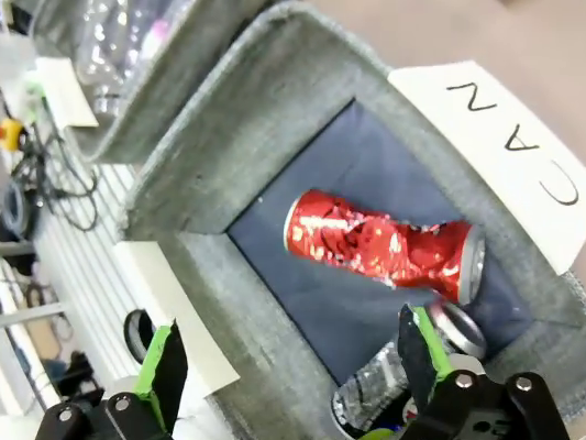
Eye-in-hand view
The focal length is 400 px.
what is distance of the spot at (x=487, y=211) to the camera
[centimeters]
24.7 cm.
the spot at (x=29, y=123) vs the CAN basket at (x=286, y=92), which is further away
The spot at (x=29, y=123).
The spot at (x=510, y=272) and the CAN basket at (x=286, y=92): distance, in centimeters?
20.5 cm.
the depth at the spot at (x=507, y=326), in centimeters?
24.8 cm.
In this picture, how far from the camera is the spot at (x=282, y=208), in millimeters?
331 mm.
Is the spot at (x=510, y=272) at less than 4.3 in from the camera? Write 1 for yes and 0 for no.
0
